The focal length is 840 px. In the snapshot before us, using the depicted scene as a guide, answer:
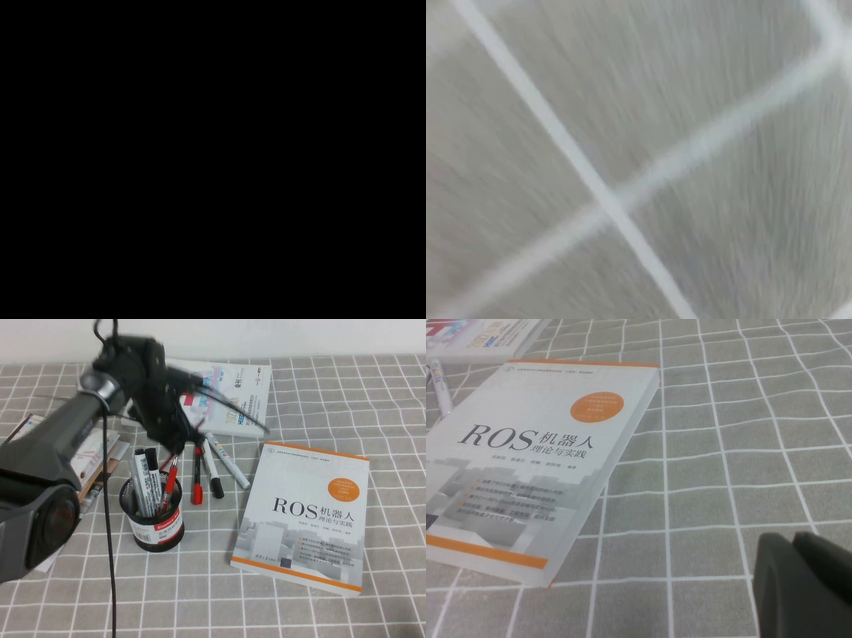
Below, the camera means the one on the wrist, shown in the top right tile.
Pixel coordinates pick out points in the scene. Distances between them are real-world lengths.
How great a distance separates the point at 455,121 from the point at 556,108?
0.058 feet

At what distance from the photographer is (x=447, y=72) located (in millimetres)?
149

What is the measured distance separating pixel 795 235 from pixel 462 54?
6.7cm

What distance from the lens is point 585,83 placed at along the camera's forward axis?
148 millimetres

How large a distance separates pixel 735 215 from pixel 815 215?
15 mm

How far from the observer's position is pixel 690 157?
0.150 m

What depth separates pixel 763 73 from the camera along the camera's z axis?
146 mm

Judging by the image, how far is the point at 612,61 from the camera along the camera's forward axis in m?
0.147

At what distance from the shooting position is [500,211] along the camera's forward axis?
15.4 centimetres

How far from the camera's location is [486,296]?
15.8 cm

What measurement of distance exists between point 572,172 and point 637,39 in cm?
2.7

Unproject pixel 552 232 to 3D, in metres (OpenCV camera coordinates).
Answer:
(-0.016, 0.013, 0.155)

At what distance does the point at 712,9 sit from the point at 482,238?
2.31 inches

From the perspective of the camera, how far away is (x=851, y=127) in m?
0.148

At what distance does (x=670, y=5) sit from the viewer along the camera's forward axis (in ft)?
0.474

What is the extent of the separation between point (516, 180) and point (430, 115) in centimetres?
1.9

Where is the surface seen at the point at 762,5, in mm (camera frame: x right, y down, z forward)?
(21, -26, 144)

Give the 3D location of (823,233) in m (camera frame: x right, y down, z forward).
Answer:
(0.034, 0.014, 0.152)
